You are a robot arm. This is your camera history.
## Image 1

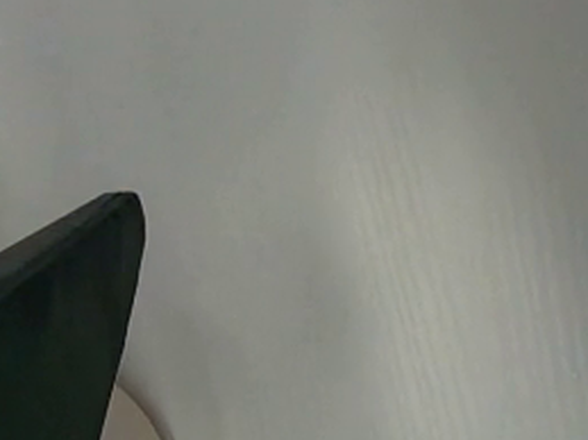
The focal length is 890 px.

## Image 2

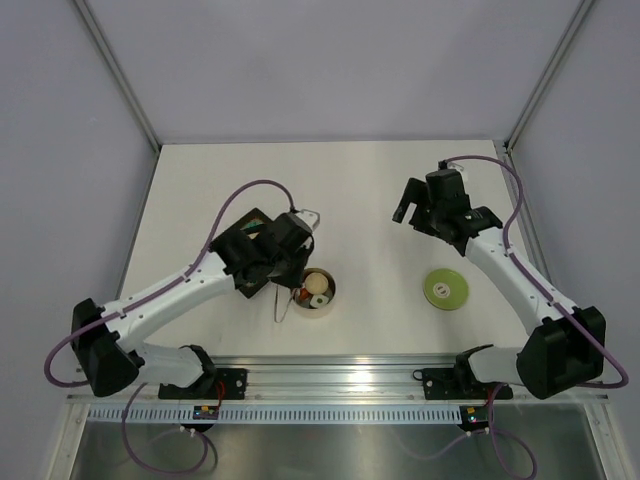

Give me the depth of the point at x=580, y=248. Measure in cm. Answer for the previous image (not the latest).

~30.3 cm

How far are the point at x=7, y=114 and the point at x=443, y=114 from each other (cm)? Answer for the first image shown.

~19.4 cm

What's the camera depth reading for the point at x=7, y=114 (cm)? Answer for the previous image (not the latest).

~39.5 cm

